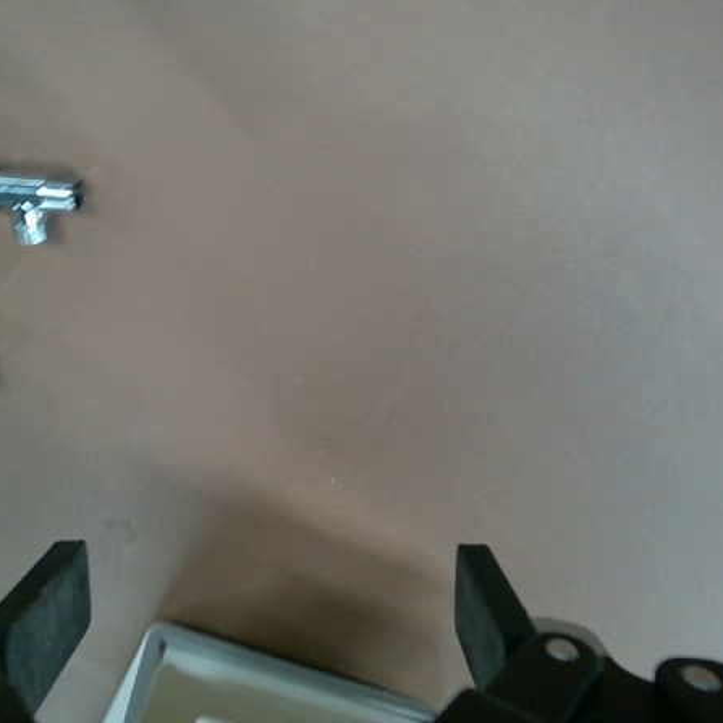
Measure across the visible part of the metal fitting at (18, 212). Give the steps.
Real size: about 3.5 cm
Endpoints: (15, 235), (25, 171)
Size in pixels = sqrt((25 - 15)^2 + (235 - 171)^2) = 65 px
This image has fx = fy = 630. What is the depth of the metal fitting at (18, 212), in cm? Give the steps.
Distance = focal length * real size / size in pixels = 630 * 3.5 / 65 = 33.9 cm
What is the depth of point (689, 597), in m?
0.468
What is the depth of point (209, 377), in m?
0.399
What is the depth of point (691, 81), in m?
0.288
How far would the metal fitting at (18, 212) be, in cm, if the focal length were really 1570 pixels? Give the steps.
Distance = focal length * real size / size in pixels = 1570 * 3.5 / 65 = 84.5 cm
